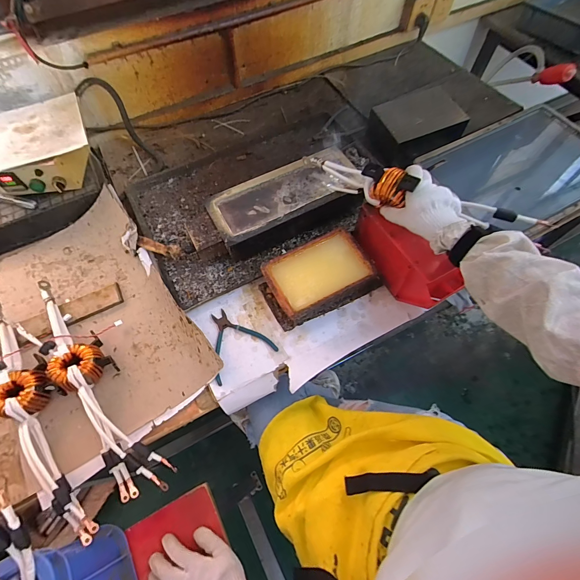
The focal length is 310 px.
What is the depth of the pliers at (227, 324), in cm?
62.0
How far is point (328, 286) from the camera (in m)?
0.610
